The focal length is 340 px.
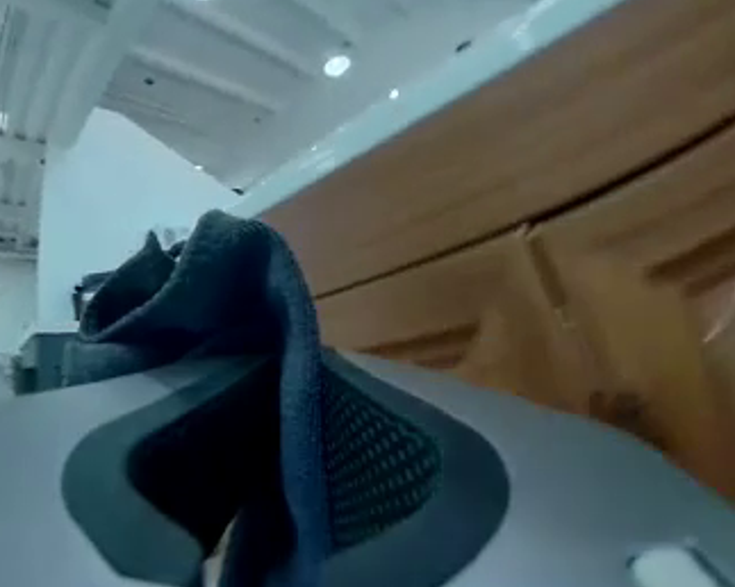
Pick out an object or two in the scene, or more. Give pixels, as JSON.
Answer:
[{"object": "cloth", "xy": [301, 410]}]

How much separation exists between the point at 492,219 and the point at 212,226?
0.123 m

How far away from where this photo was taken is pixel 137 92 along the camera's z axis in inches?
206.79

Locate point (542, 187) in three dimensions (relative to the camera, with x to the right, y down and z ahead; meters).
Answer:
(0.078, -0.042, 0.142)

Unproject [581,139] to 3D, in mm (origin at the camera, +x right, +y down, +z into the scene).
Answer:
(95, -59, 130)

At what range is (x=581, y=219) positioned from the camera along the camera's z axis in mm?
137

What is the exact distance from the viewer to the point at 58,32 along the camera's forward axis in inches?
51.81

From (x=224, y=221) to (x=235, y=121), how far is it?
30.607 ft

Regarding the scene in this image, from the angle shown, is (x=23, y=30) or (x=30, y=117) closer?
(x=23, y=30)

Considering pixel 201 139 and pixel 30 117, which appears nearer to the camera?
pixel 30 117

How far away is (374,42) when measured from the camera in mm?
6206

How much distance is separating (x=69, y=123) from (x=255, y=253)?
11.003ft

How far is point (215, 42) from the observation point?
500.9 cm

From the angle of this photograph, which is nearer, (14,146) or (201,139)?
(14,146)

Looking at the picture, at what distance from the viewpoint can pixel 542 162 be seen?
0.140 metres

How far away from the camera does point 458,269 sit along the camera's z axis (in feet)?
0.554

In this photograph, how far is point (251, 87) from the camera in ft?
21.964

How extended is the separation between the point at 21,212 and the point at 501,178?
571.7 cm
